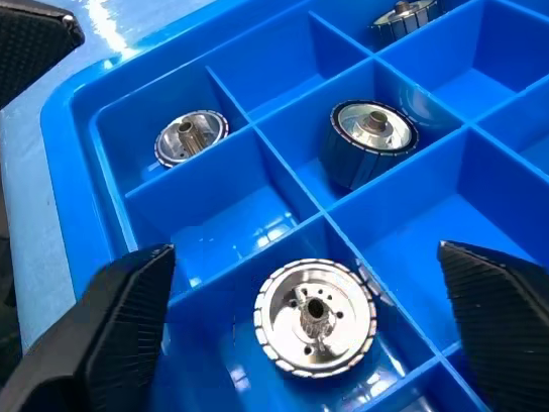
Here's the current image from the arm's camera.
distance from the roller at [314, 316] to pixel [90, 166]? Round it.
9 cm
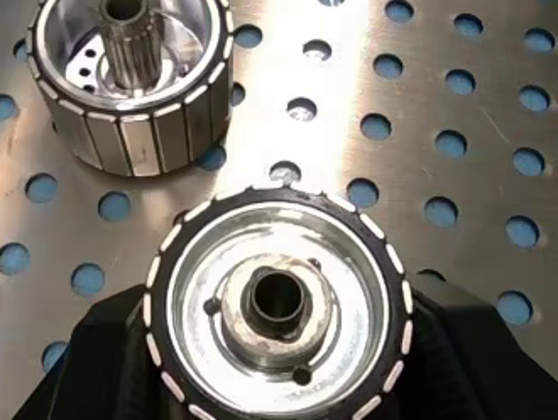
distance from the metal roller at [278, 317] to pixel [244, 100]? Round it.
6 cm
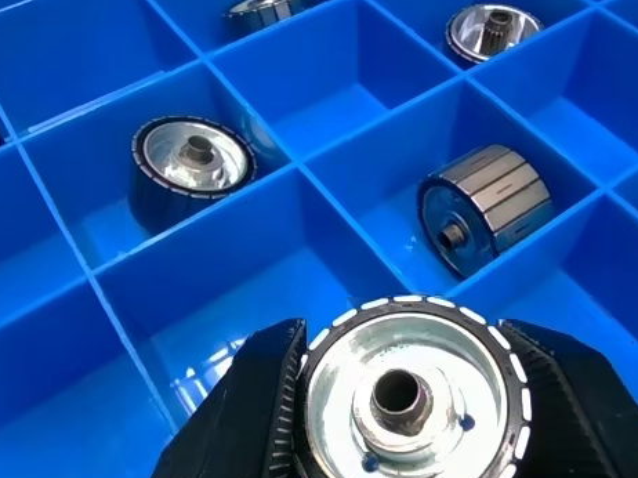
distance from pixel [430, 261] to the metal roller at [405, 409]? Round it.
8 cm
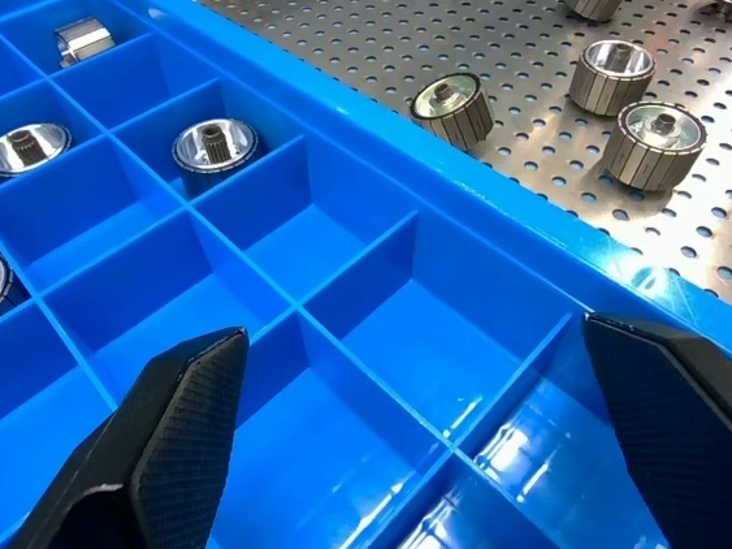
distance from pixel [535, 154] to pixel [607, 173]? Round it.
4 cm
